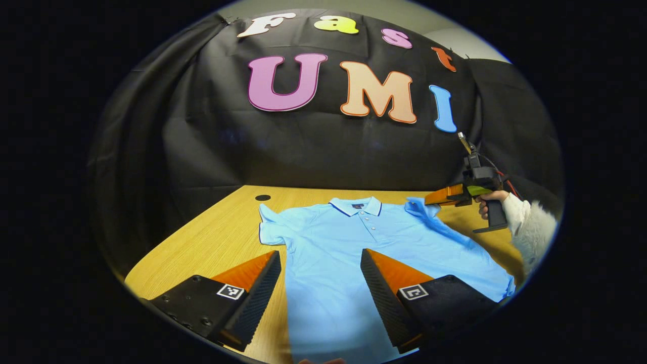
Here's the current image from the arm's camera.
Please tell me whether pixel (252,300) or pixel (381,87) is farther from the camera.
pixel (381,87)

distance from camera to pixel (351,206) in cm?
48.3cm

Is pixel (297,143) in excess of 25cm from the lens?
yes

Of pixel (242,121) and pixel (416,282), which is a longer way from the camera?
pixel (242,121)

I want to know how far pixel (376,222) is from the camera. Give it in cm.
38.2cm

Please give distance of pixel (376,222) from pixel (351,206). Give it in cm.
11.7cm

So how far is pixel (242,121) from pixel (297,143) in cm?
25.8cm

